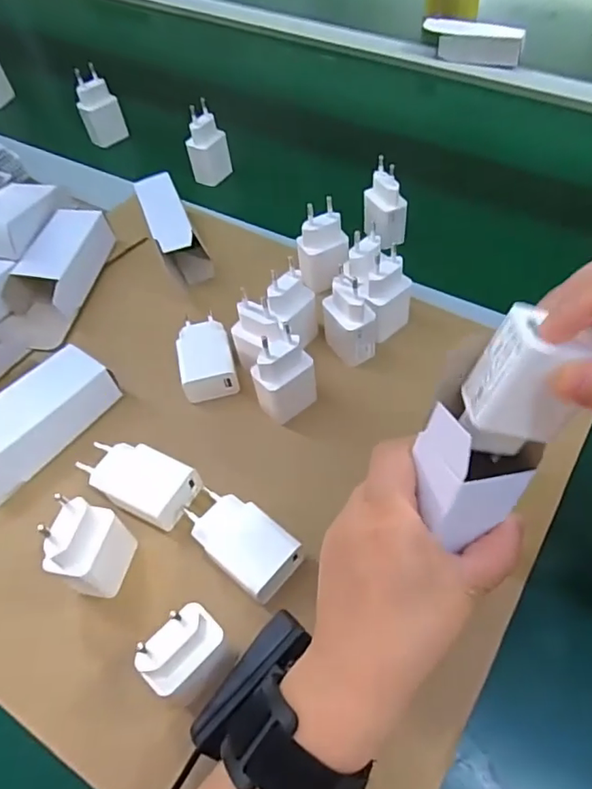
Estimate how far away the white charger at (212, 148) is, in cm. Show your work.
Opposite edges: (200, 98), (221, 182)
Physical span ~ 9.2 cm
Span in pixels = sqrt((221 - 200)**2 + (182 - 98)**2) = 87 px
Focal length ~ 540 px
Distance = focal length * physical span / span in pixels = 540 * 9.2 / 87 = 57.1 cm
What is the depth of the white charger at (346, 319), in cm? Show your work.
Opposite edges: (332, 282), (374, 356)
Physical span ~ 6.4 cm
Span in pixels = sqrt((374 - 332)**2 + (356 - 282)**2) = 85 px
Distance = focal length * physical span / span in pixels = 540 * 6.4 / 85 = 40.7 cm
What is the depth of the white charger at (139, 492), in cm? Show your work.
Opposite edges: (77, 462), (180, 517)
Physical span ~ 7.7 cm
Span in pixels = sqrt((180 - 77)**2 + (517 - 462)**2) = 117 px
Distance = focal length * physical span / span in pixels = 540 * 7.7 / 117 = 35.5 cm
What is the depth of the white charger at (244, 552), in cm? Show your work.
Opposite edges: (186, 510), (279, 588)
Physical span ~ 7.4 cm
Span in pixels = sqrt((279 - 186)**2 + (588 - 510)**2) = 121 px
Distance = focal length * physical span / span in pixels = 540 * 7.4 / 121 = 33.0 cm
